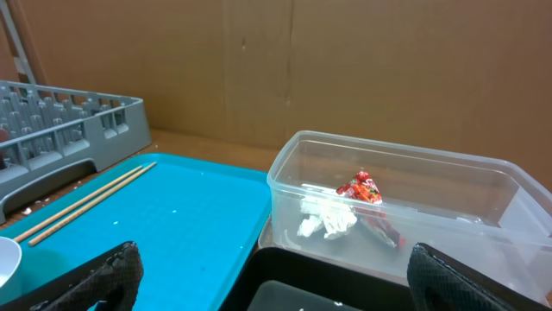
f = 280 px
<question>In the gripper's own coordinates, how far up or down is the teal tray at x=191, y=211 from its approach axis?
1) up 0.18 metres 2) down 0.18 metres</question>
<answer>2)</answer>
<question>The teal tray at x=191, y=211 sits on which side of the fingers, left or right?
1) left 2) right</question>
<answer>1)</answer>
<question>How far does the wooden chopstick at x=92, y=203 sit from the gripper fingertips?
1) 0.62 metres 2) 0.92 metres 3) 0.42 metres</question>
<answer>3)</answer>
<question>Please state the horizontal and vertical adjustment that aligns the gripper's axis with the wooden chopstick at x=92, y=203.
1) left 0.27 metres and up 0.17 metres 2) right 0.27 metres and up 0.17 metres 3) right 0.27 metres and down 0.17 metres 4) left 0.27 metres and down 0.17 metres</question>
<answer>4)</answer>
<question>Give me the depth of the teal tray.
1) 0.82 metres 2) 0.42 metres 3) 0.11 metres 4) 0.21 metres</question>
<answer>2)</answer>
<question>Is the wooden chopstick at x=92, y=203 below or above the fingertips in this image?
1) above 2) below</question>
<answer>1)</answer>
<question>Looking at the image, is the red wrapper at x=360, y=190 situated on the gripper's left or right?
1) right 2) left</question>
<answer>1)</answer>
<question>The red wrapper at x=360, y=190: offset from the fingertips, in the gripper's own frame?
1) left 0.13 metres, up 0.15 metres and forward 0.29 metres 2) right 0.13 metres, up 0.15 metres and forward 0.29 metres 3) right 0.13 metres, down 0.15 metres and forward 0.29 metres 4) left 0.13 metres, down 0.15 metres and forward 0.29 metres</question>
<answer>3)</answer>
